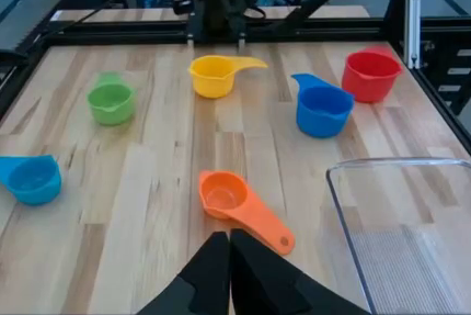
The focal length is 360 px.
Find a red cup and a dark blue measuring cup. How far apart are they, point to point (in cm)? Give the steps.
Red cup: at (371, 69), depth: about 60.1 cm
Dark blue measuring cup: at (325, 102), depth: about 55.1 cm
Offset in the image plane: about 12.0 cm
Depth offset = 60.1 - 55.1 = 5.0 cm
Straight-line distance = sqrt(offset in the image plane^2 + depth offset^2) = sqrt(12.0^2 + 5.0^2) = 13.0 cm
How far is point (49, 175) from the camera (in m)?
0.474
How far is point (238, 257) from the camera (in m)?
0.086
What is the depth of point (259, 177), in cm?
48.5
